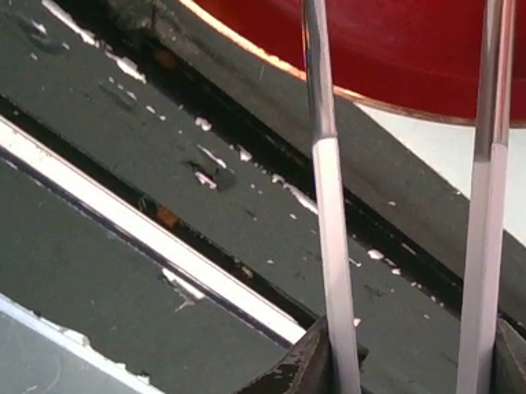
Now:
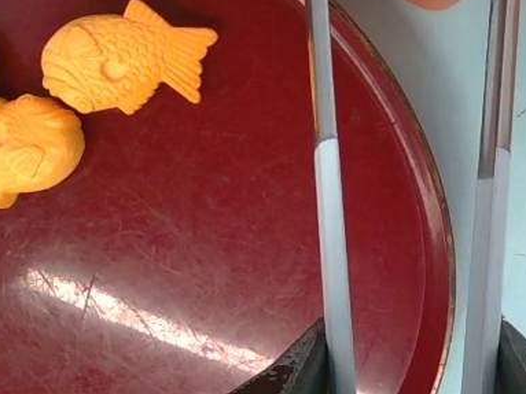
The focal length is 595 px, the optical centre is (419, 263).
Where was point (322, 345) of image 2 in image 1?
on the gripper
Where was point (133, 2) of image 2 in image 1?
out of view
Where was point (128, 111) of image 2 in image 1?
out of view
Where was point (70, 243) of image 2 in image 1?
out of view
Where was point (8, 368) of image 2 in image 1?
out of view
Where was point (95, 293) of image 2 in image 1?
out of view
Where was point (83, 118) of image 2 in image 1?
out of view
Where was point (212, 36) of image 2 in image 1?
out of view
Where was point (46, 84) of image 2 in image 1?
out of view
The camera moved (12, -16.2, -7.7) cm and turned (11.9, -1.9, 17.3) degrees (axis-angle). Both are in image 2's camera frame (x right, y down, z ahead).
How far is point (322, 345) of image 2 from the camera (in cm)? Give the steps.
Same point in image 1: it moves with the camera, so can't triangulate
Depth by eye ≈ 12.3 cm
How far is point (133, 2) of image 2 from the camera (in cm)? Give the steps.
Same point in image 1: out of view, so can't triangulate
Depth by eye ≈ 21.3 cm
